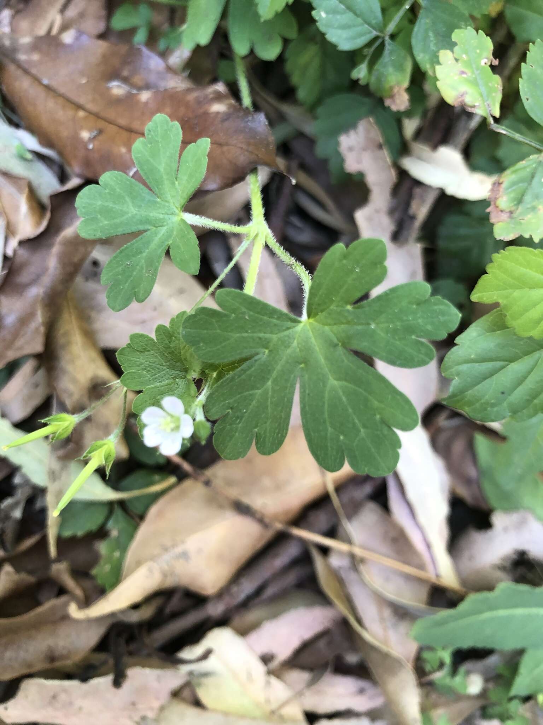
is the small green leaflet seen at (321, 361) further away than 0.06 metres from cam yep
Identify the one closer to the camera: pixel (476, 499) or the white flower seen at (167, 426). the white flower seen at (167, 426)
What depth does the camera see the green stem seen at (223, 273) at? ~12.4 centimetres
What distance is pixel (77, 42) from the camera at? ~14.9 centimetres
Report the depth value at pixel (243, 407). ~12.0 centimetres
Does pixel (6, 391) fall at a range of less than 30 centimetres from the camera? yep
